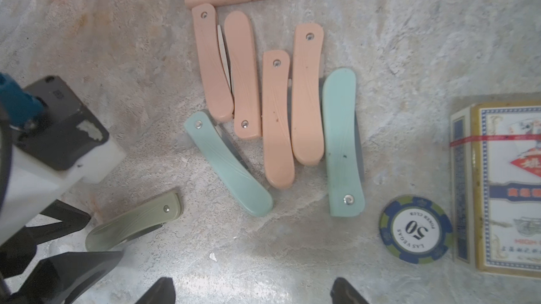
> Give me a length estimate for the light teal fruit knife located at (254, 199). [inches]
3.8 inches
> What would you say the width of the light teal fruit knife located at (254, 199) is, in inches?
0.9 inches
